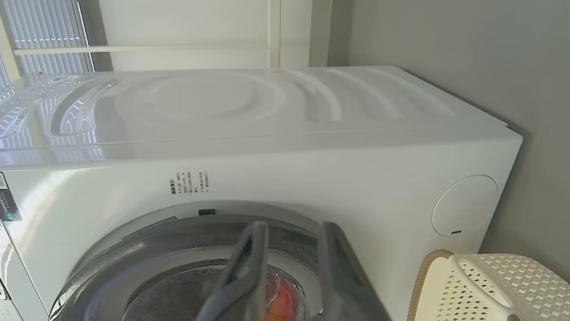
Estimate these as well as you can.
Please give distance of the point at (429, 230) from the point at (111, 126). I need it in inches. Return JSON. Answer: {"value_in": 18.1}
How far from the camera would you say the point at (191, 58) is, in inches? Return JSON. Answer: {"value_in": 43.3}
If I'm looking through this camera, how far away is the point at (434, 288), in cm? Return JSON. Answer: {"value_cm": 54.2}
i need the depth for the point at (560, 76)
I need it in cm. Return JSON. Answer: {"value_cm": 43.0}
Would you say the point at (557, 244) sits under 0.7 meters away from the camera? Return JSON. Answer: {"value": true}
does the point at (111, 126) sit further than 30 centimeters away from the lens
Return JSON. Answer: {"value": true}
